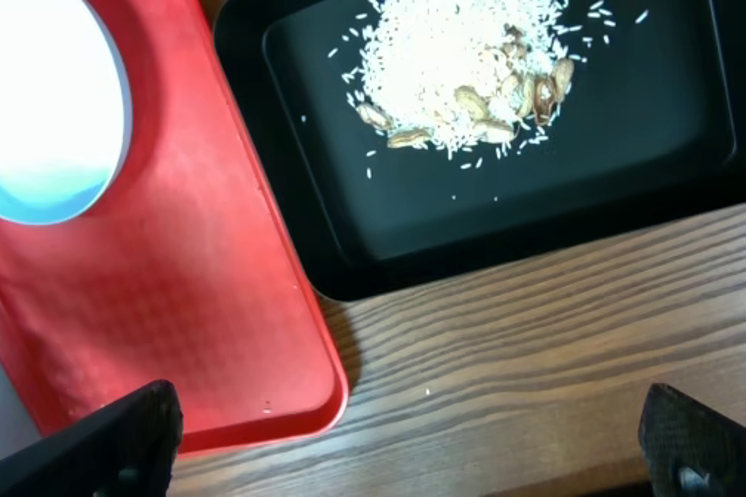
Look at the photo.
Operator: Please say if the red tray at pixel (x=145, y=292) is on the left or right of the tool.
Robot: Left
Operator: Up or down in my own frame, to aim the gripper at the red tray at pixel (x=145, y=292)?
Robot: Down
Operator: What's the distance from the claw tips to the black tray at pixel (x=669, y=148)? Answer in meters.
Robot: 0.246m
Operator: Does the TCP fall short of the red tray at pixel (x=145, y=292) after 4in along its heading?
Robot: Yes
